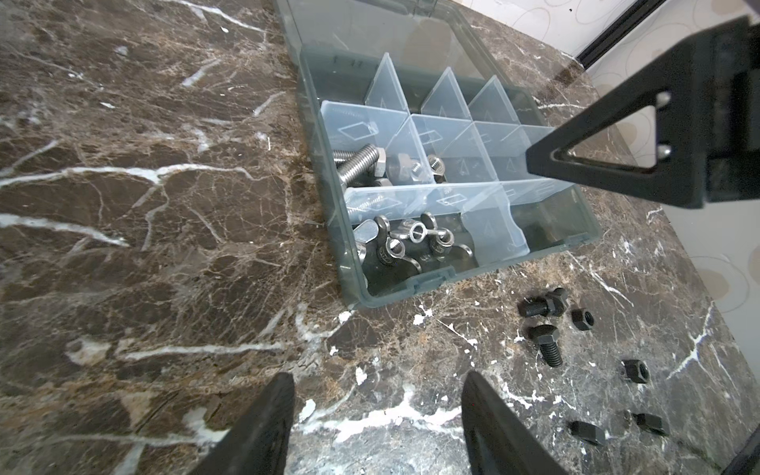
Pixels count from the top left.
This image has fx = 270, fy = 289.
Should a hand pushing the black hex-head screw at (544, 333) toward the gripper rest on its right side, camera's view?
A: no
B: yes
B: yes
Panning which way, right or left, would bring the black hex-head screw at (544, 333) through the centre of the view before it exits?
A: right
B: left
A: right
